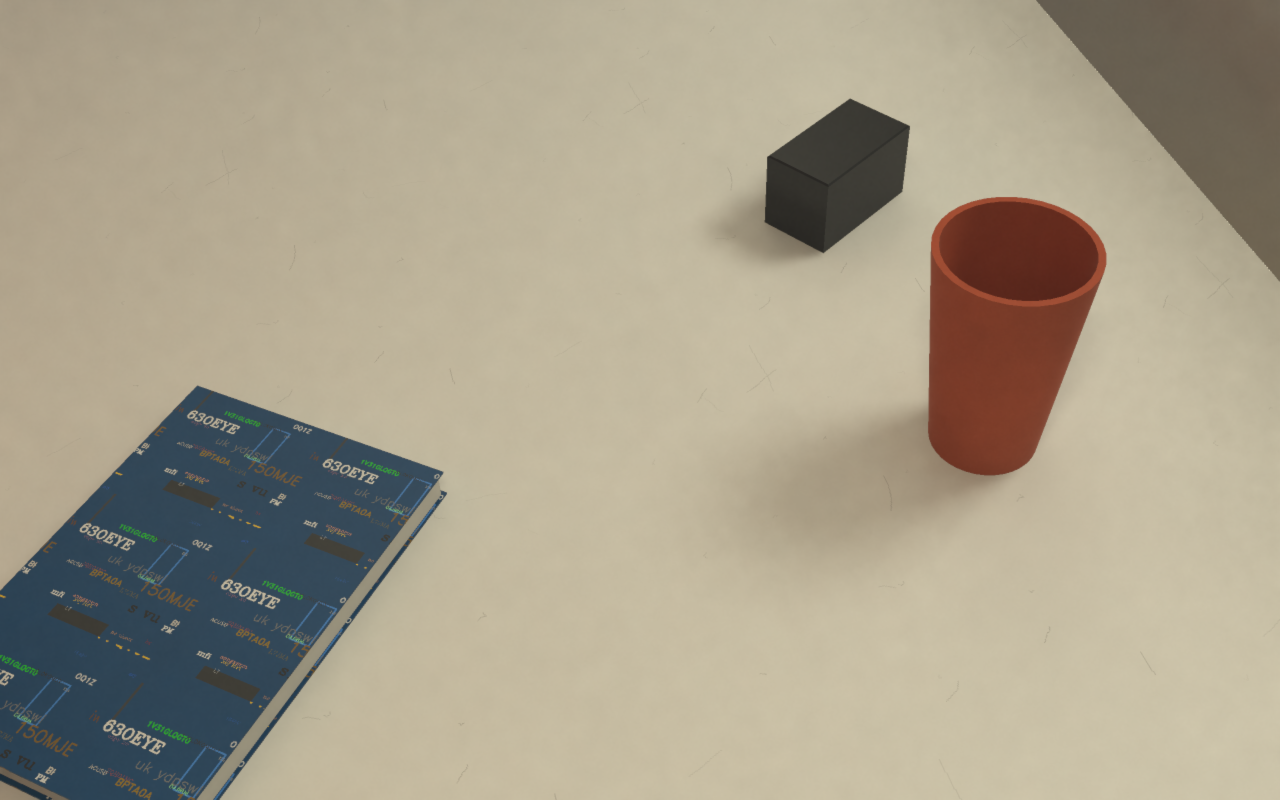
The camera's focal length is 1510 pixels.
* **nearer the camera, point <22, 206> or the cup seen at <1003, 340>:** cup seen at <1003, 340>
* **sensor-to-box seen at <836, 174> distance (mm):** 707
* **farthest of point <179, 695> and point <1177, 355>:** point <1177, 355>
